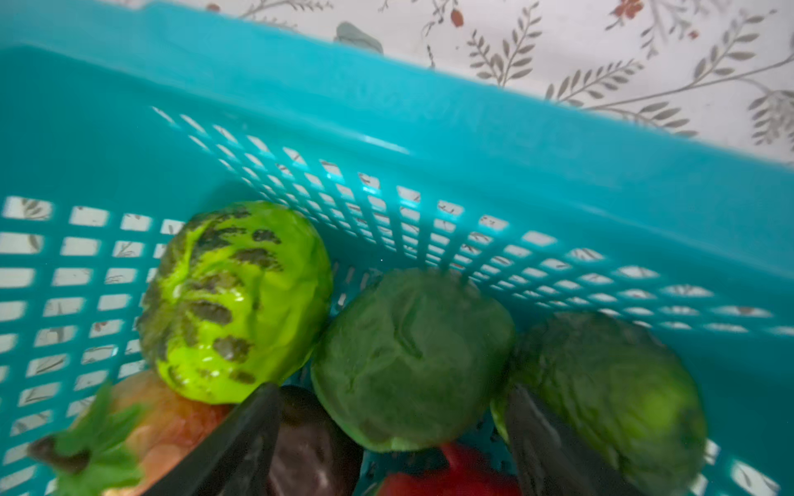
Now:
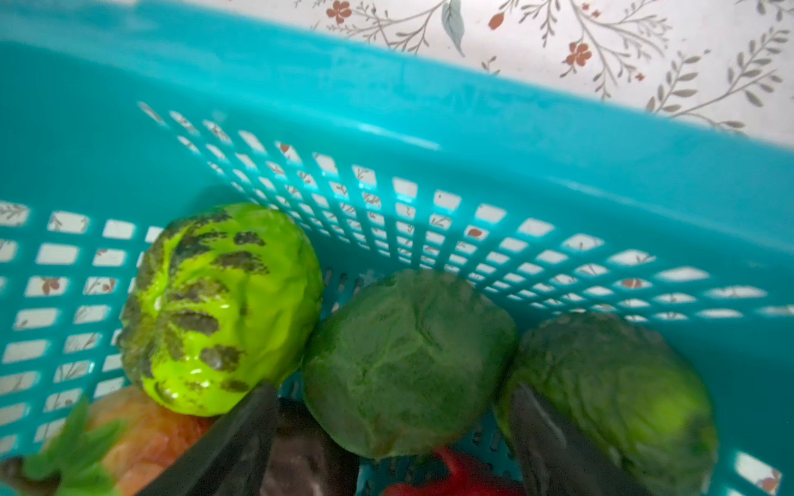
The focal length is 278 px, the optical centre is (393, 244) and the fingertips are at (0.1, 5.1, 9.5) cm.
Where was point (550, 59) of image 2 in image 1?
[595, 11]
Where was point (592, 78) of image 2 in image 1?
[640, 33]
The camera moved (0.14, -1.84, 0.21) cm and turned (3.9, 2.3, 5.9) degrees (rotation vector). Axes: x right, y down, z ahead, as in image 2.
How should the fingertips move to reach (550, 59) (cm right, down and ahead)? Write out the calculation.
Same point in image 1: (595, 11)
Lens distortion: small
Corrected for the turn = (595, 11) rotated by (-3.9, -2.3, -5.9) degrees = (547, 30)
Disparity in y = 30 − 59 = -29 px
Pixels from centre = 30 − 244 = -214 px
Depth = (focal length × move down − pixels from centre × move ahead) ÷ disparity = (278 × (-1.84) − (-214) × 0.21) ÷ (-29) = (-511.52 − (-44.94)) ÷ (-29) = -466.58 ÷ (-29) = 16.1 cm
Right of the camera ≈ 9.1 cm
Down from the camera ≈ -10.0 cm
From the fingertips = (right, down, depth) − fingertips = (9.1, -10.0, 16.1) − (0.1, 5.1, 9.5) = (9.0, -15.1, 6.6) cm
Would closing now pinch that exact spot? no
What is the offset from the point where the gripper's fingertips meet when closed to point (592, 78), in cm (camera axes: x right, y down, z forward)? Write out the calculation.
Same point in image 1: (640, 33)
Lens distortion: small
Corrected for the turn = (640, 33) rotated by (-3.9, -2.3, -5.9) degrees = (590, 46)
Disparity in y = 46 − 78 = -32 px
Pixels from centre = 46 − 244 = -198 px
Depth = (focal length × move down − pixels from centre × move ahead) ÷ disparity = (278 × (-1.84) − (-198) × 0.21) ÷ (-32) = (-511.52 − (-41.58)) ÷ (-32) = -469.94 ÷ (-32) = 14.7 cm
Right of the camera ≈ 10.6 cm
Down from the camera ≈ -8.2 cm
From the fingertips = (right, down, depth) − fingertips = (10.6, -8.2, 14.7) − (0.1, 5.1, 9.5) = (10.5, -13.3, 5.2) cm
Would closing now pinch that exact spot? no
